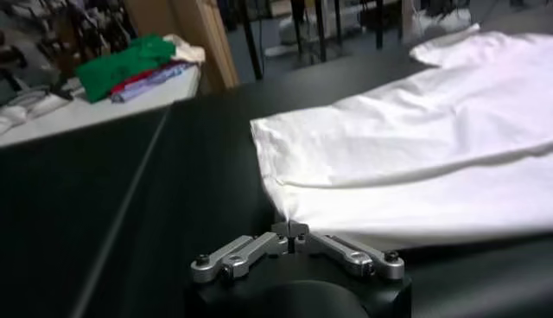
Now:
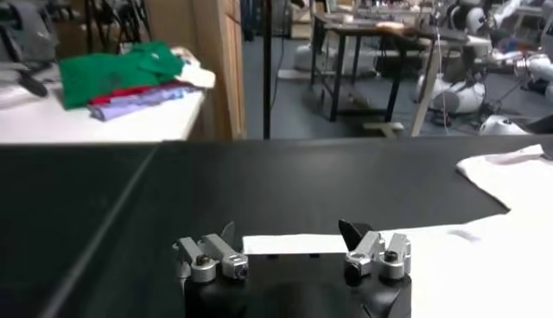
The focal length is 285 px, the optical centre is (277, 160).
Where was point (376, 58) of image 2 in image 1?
[358, 13]
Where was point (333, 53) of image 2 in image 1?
[315, 18]
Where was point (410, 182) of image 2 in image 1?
[370, 78]
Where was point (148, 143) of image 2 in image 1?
[162, 105]
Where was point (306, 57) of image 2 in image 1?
[290, 30]
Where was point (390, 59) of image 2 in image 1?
[372, 11]
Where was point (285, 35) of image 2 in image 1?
[264, 16]
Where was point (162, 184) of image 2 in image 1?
[181, 124]
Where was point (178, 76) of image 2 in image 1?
[173, 56]
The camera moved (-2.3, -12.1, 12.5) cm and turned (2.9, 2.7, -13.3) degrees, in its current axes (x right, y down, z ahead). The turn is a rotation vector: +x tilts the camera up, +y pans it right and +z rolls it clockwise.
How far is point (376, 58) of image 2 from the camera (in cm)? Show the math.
Match in image 1: (358, 13)
Lens distortion: small
Corrected for the turn = (358, 13) rotated by (-2.9, -2.7, 13.3) degrees = (371, 53)
Shift in x = 371 - 376 = -5 px, too small to triangulate
Depth: about 376.0 cm
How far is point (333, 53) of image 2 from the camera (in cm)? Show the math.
Match in image 1: (315, 18)
Lens distortion: small
Corrected for the turn = (315, 18) rotated by (-2.9, -2.7, 13.3) degrees = (330, 47)
Shift in y = 47 - 53 = -6 px, too small to triangulate
Depth: about 362.1 cm
